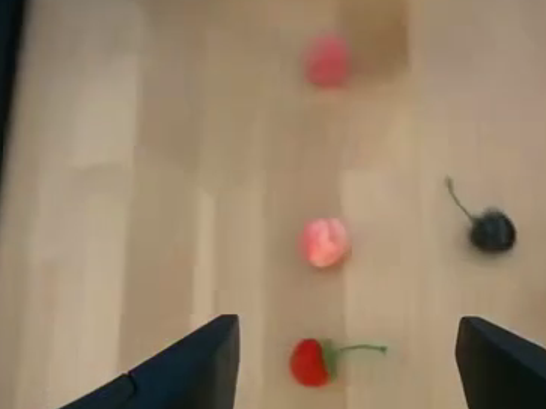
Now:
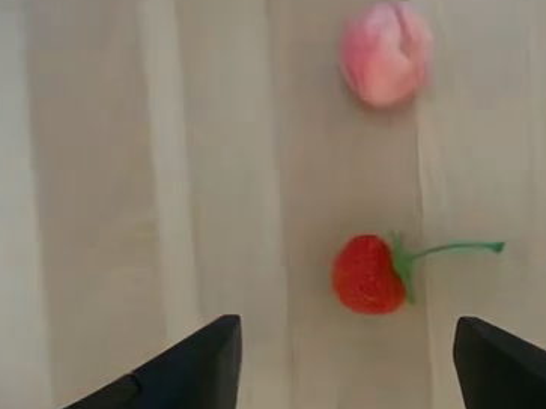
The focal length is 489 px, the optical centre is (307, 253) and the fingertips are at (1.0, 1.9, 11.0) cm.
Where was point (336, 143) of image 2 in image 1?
[297, 287]
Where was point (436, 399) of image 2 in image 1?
out of view
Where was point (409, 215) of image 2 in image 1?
[336, 329]
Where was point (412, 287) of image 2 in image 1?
[336, 371]
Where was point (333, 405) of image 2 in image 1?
out of view
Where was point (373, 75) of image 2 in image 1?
[314, 252]
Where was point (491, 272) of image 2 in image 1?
[381, 366]
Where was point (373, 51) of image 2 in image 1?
[314, 240]
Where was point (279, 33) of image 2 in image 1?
[268, 227]
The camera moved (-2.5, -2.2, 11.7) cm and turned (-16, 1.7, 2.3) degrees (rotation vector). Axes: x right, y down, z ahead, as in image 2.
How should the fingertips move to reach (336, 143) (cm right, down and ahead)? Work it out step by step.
In image 1: (297, 287)
Lens distortion: small
Without the rotation = (297, 287) rotated by (16, -1.7, -2.3) degrees = (281, 150)
Parallax in x = 281 - 336 = -55 px
Pixels from centre = 281 - 307 = -26 px
Depth = (focal length * move right - pixels from centre * move ahead) / parallax = (489 * (-2.5) - (-26) * 11.7) / (-55) = (-1222.5 - (-304.2)) / (-55) = -918.3 / (-55) = 16.7 cm
Right of the camera = (x - centre x) * depth / focal length = (336 - 307) * 16.7 / 489 = 1.0 cm
Down from the camera = (y - centre y) * depth / focal length = (143 - 253) * 16.7 / 489 = -3.8 cm
From the fingertips = (right, down, depth) - fingertips = (1.0, -3.8, 16.7) - (1.0, 1.9, 11.0) = (0.0, -5.7, 5.7) cm
Would the fingertips close on that exact spot? no
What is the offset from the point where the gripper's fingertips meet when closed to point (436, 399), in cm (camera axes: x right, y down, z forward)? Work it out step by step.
In image 1: out of view, so can't triangulate
Estimated depth ~ 15.5 cm
Right of the camera = (x - centre x) * depth / focal length = (436 - 307) * 15.5 / 489 = 4.1 cm
Down from the camera = (y - centre y) * depth / focal length = (399 - 253) * 15.5 / 489 = 4.6 cm
From the fingertips = (right, down, depth) - fingertips = (4.1, 4.6, 15.5) - (1.0, 1.9, 11.0) = (3.1, 2.7, 4.5) cm
Would the fingertips close on that exact spot? no
